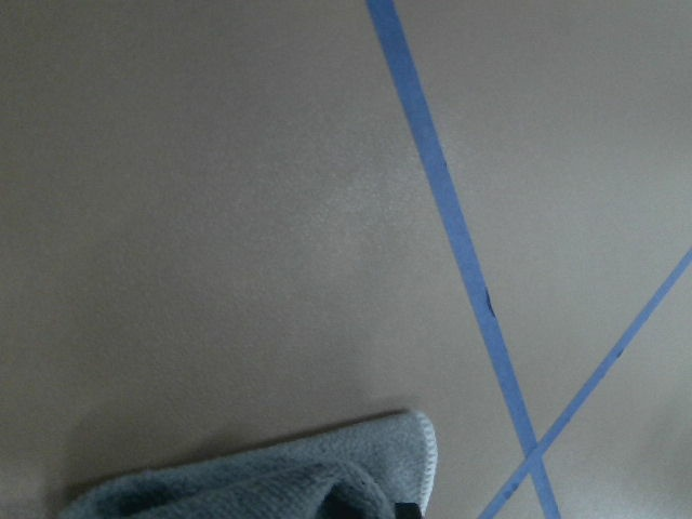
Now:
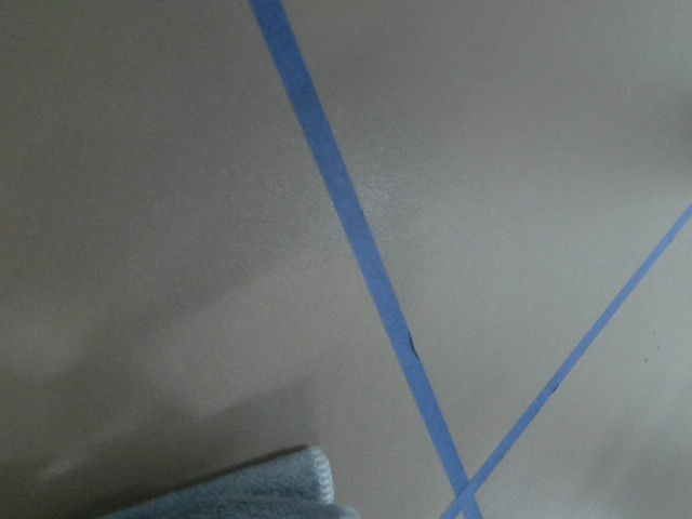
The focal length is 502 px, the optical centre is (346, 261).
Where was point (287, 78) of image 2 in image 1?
[379, 23]
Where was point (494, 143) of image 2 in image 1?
[570, 97]
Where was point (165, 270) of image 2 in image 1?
[266, 217]
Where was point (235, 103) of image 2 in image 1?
[331, 47]
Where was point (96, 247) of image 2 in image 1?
[204, 190]
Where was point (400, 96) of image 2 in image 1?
[483, 45]
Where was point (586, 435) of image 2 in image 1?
[646, 402]
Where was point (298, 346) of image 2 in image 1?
[385, 299]
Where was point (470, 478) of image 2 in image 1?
[538, 440]
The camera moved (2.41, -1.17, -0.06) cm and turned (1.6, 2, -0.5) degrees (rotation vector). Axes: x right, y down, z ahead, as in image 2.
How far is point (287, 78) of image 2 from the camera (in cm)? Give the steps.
Match in image 1: (379, 23)
Lens distortion: small
Corrected for the turn = (379, 23) rotated by (-1.6, -2, 0.5) degrees = (363, 41)
Shift in x = 363 - 287 = 76 px
Pixels from centre = 363 - 346 = 17 px
Depth = (focal length · move right - pixels from centre · move ahead) / shift = (502 · 2.41 - 17 · (-0.06)) / 76 = (1209.82 - (-1.02)) / 76 = 1210.84 / 76 = 15.9 cm
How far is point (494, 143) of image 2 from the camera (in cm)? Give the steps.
Match in image 1: (570, 97)
Lens distortion: small
Corrected for the turn = (570, 97) rotated by (-1.6, -2, 0.5) degrees = (549, 116)
Shift in x = 549 - 494 = 55 px
Pixels from centre = 549 - 346 = 203 px
Depth = (focal length · move right - pixels from centre · move ahead) / shift = (502 · 2.41 - 203 · (-0.06)) / 55 = (1209.82 - (-12.18)) / 55 = 1222 / 55 = 22.2 cm
